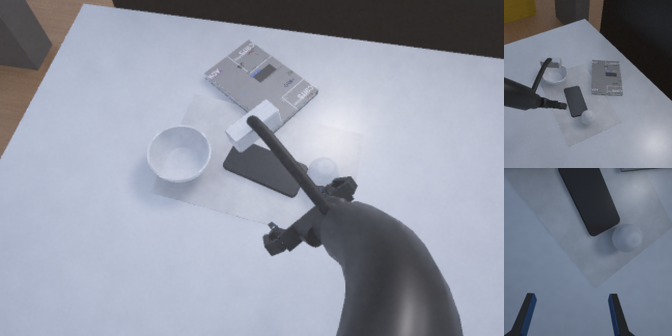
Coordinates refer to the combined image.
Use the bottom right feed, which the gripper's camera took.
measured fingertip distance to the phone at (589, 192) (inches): 7.5
